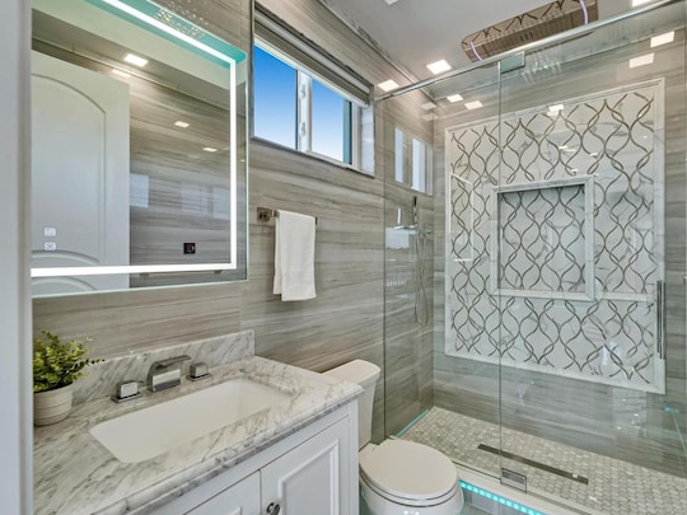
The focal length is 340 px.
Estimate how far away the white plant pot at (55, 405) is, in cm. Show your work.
Opposite edges: (72, 385), (35, 425)
Actual size ≈ 14.3 cm
Size in the image = √((72 − 35)² + (425 − 385)²) = 54 px
Distance from the camera = focal length × actual size ÷ size in the image = 340 × 14.3 ÷ 54 = 90.0 cm
